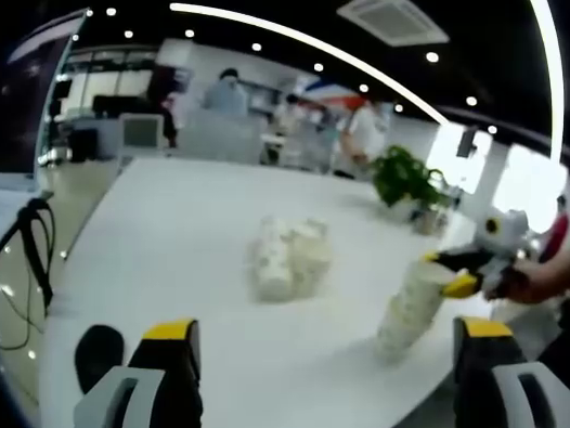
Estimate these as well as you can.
Q1. Of the surface at (x=404, y=104) and the surface at (x=403, y=163), which has the smaller depth?
A1. surface at (x=403, y=163)

Q2. Identify whichever of the surface at (x=219, y=268) and the surface at (x=376, y=340) lies farther from the camera.
A2. surface at (x=219, y=268)

Q3. distance camera the surface at (x=135, y=227)
Report lengths in cm. Leave out the unit.
A3. 43.0

Q4. Compared with the surface at (x=199, y=210), is the surface at (x=289, y=78) farther from the camera? Reply YES or NO.
A4. YES

Q5. Find the real distance, not the image one, between the surface at (x=199, y=210) and the surface at (x=219, y=268). Report lengths in cm. Leave out the unit.
A5. 24.3

Q6. In the actual world, the surface at (x=376, y=340) is how far from the surface at (x=404, y=104)? Report lengths in cm. Leave out the unit.
A6. 713.2

